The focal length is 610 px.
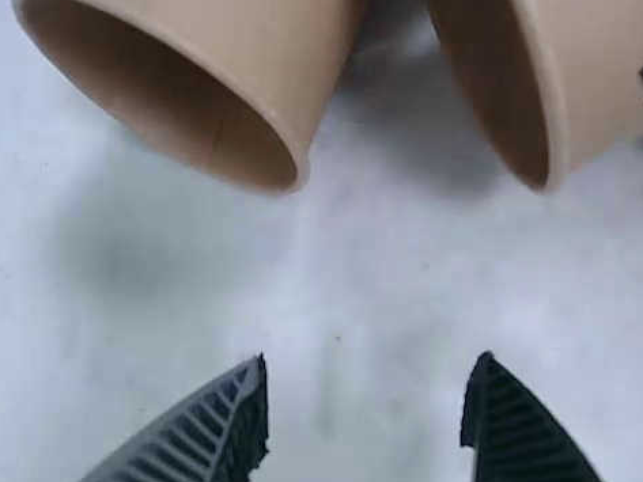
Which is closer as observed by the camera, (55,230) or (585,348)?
(585,348)

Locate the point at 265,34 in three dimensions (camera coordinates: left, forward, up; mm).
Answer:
(11, 117, 39)

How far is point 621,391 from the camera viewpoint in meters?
0.134

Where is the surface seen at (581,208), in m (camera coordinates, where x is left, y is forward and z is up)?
(-0.061, 0.147, 0.008)

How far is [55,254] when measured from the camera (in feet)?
0.631

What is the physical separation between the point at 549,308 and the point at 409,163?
0.051 meters

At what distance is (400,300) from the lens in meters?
0.154

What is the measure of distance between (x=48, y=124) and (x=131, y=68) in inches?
2.68

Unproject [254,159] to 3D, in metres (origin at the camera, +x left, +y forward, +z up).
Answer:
(0.018, 0.164, 0.022)

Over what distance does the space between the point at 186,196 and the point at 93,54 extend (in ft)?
0.160

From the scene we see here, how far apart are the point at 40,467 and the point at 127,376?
1.47 inches

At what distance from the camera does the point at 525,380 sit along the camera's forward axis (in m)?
0.141

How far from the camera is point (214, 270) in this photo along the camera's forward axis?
17.3 cm

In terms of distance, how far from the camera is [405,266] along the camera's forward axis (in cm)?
15.6

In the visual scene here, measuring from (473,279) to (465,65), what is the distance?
51mm

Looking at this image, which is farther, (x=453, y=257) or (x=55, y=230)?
(x=55, y=230)

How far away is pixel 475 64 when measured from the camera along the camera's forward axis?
0.148 metres

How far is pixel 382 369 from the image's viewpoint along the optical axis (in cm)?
15.1

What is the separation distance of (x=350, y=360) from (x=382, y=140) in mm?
60

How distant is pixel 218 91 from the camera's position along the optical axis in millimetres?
170

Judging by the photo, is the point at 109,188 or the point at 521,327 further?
the point at 109,188
